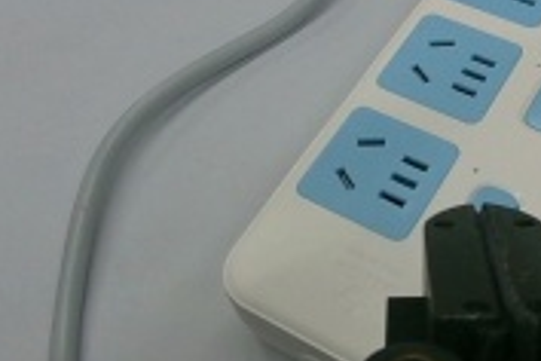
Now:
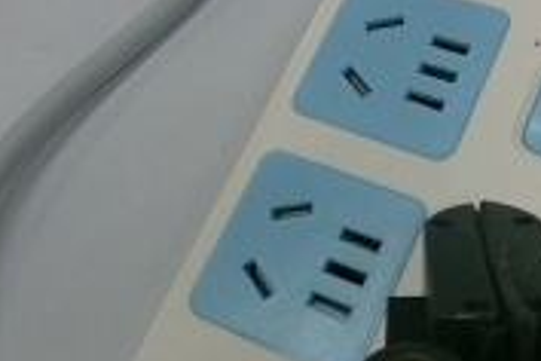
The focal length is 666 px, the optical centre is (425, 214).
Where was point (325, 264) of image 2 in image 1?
[391, 175]
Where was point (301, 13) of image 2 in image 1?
[371, 44]
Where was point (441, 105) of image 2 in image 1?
[474, 93]
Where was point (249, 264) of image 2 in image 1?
[339, 170]
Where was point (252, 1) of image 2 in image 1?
[336, 32]
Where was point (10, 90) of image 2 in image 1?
[150, 67]
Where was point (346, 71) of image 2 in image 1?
[414, 67]
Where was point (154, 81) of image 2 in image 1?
[259, 74]
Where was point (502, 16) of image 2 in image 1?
[518, 48]
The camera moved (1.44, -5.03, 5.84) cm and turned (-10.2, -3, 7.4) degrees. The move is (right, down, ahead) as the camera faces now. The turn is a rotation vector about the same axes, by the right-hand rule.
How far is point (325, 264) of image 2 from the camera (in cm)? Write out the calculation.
Match in image 1: (391, 175)
Lens distortion: small
Without the rotation = (391, 175) rotated by (10.2, 3, -7.4) degrees = (413, 57)
Parallax in y = 57 - 264 = -207 px
Pixels from centre = 57 - 214 = -157 px
Depth = (focal length · move down - pixels from centre · move ahead) / parallax = (666 · (-5.03) - (-157) · 5.84) / (-207) = (-3349.98 - (-916.88)) / (-207) = -2433.1 / (-207) = 11.8 cm
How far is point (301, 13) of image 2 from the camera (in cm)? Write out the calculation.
Match in image 1: (371, 44)
Lens distortion: small
Without the rotation = (371, 44) rotated by (10.2, 3, -7.4) degrees = (373, -82)
Parallax in y = -82 - 13 = -95 px
Pixels from centre = -82 - 214 = -296 px
Depth = (focal length · move down - pixels from centre · move ahead) / parallax = (666 · (-5.03) - (-296) · 5.84) / (-95) = (-3349.98 - (-1728.64)) / (-95) = -1621.34 / (-95) = 17.1 cm
